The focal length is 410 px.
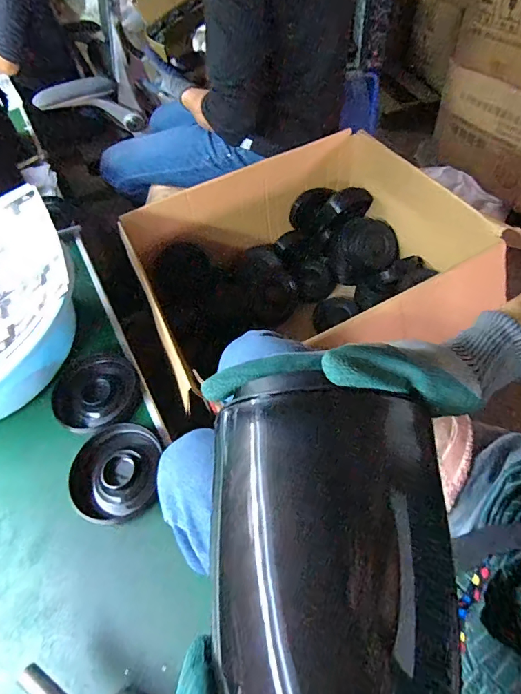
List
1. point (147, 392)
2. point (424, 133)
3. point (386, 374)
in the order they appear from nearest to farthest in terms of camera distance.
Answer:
point (386, 374), point (147, 392), point (424, 133)

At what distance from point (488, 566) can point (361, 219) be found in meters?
0.829

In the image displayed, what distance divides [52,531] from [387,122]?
2.163 m

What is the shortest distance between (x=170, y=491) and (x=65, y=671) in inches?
8.65

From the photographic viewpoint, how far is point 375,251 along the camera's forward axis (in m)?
1.056

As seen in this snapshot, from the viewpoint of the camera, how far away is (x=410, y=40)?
1983 millimetres

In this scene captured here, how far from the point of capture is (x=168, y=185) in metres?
1.078

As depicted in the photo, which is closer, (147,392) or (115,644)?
(115,644)

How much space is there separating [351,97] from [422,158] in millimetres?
523

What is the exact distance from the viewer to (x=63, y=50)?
4.226 feet

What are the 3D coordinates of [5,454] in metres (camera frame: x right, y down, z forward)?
(-0.362, 0.149, 0.610)

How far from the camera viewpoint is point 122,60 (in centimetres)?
131.4

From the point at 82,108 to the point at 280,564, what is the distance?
1655 millimetres

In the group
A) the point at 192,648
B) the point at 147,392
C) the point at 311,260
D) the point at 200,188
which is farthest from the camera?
the point at 311,260

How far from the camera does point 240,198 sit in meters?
0.972

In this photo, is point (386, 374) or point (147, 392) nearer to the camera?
point (386, 374)

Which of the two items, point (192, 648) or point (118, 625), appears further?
point (118, 625)

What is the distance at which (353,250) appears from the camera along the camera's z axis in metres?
1.068

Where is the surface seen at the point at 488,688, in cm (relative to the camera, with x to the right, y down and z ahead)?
(17.8, 26.3, 34.3)

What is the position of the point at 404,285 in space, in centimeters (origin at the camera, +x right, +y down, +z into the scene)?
(34.4, -15.0, 95.8)

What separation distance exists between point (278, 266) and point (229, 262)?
0.136 m

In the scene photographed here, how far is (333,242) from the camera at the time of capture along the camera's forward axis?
1.068m

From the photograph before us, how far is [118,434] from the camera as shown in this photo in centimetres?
58.9
